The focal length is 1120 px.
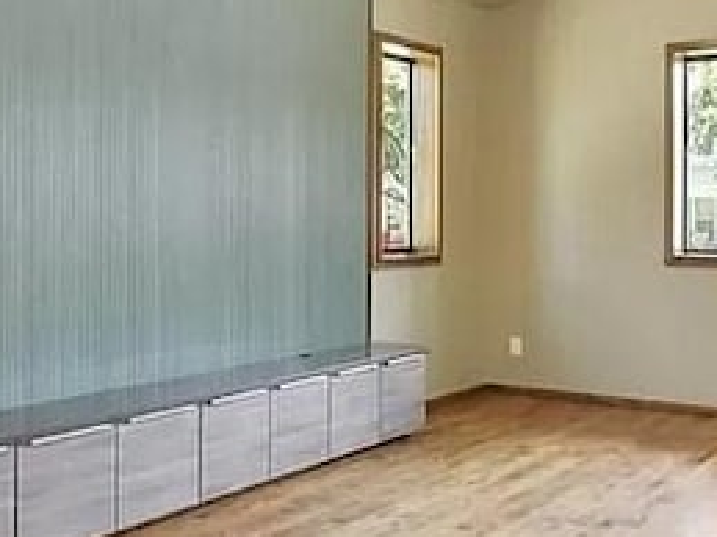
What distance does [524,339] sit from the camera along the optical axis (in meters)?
7.13

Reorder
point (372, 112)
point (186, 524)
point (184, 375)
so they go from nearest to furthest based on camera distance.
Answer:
point (186, 524) < point (184, 375) < point (372, 112)

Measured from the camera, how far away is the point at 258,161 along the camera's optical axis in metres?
5.43

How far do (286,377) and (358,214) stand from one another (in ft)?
4.75

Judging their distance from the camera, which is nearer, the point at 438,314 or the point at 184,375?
the point at 184,375

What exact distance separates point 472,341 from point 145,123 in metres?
3.11

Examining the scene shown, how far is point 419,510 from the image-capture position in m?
4.38

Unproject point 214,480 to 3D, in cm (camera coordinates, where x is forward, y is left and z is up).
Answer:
(450, 56, -83)

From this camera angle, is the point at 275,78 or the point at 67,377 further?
the point at 275,78

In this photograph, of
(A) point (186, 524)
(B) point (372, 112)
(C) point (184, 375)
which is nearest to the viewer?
(A) point (186, 524)

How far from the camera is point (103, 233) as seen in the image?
15.2 feet

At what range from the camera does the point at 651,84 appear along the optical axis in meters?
6.50

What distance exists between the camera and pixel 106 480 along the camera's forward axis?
4.00 metres

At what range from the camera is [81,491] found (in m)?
3.90

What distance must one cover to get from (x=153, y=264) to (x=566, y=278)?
297 centimetres

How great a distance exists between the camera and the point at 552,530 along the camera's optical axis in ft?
13.4

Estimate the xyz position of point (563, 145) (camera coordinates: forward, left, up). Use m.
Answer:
(6.91, -1.28, 0.77)

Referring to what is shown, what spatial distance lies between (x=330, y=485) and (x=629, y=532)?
1.34m

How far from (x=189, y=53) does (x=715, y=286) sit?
10.6 feet

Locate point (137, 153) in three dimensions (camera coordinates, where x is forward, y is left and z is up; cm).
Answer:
(475, 91, 48)

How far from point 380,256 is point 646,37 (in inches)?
80.0

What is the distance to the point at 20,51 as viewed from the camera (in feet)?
14.0

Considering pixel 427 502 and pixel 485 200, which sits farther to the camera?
pixel 485 200
